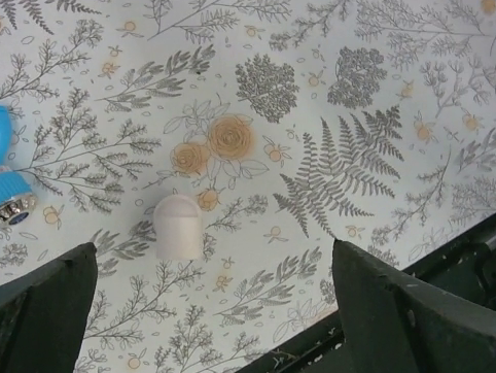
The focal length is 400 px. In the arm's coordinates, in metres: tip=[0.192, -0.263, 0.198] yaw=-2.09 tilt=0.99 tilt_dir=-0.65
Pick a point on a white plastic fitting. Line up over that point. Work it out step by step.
White plastic fitting: at (177, 213)
Going straight down, the gripper lands at: (177, 251)
Error right in the picture ≈ -0.001 m
Error up in the picture ≈ 0.027 m
Picture right, in the arm's axes = (cos(yaw), sin(yaw)) = (cos(-2.09), sin(-2.09)) = (-0.496, -0.868)
Picture up, in the arm's axes = (-sin(yaw), cos(yaw)) = (0.868, -0.496)
Move = error right × picture right + error up × picture up = -0.001 × (-0.496, -0.868) + 0.027 × (0.868, -0.496) = (0.024, -0.013) m
New position = tip + move = (0.192, -0.263) + (0.024, -0.013) = (0.216, -0.276) m
Distance to move = √(0.024² + (-0.013)²) = 0.027 m
Lined up to begin with (within 0.02 m)? 0.027 ≥ 0.02, so no
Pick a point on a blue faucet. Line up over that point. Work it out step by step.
Blue faucet: at (3, 198)
Going straight down, the gripper lands at: (177, 251)
Error right in the picture ≈ -0.119 m
Error up in the picture ≈ 0.037 m
Picture right, in the arm's axes = (cos(yaw), sin(yaw)) = (cos(-2.09), sin(-2.09)) = (-0.496, -0.868)
Picture up, in the arm's axes = (-sin(yaw), cos(yaw)) = (0.868, -0.496)
Move = error right × picture right + error up × picture up = -0.119 × (-0.496, -0.868) + 0.037 × (0.868, -0.496) = (0.091, 0.085) m
New position = tip + move = (0.192, -0.263) + (0.091, 0.085) = (0.283, -0.178) m
Distance to move = √(0.091² + 0.085²) = 0.125 m
Lined up to begin with (within 0.02 m)? 0.125 ≥ 0.02, so no
